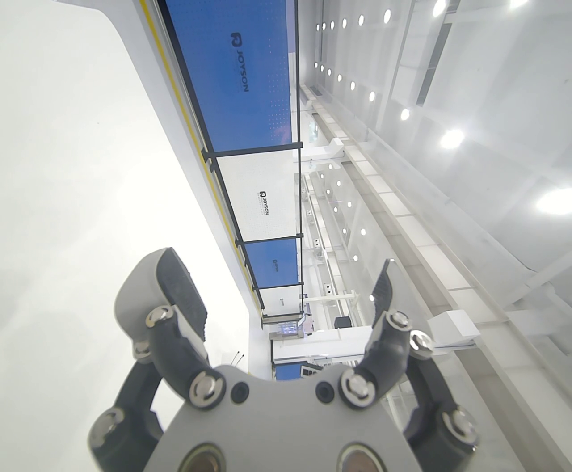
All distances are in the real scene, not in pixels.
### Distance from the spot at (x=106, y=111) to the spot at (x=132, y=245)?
17.5cm

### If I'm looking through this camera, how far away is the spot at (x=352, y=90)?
630.7cm

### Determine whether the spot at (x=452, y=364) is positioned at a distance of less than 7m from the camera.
yep

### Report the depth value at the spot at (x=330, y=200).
735.8cm

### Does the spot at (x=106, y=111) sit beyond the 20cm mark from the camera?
yep

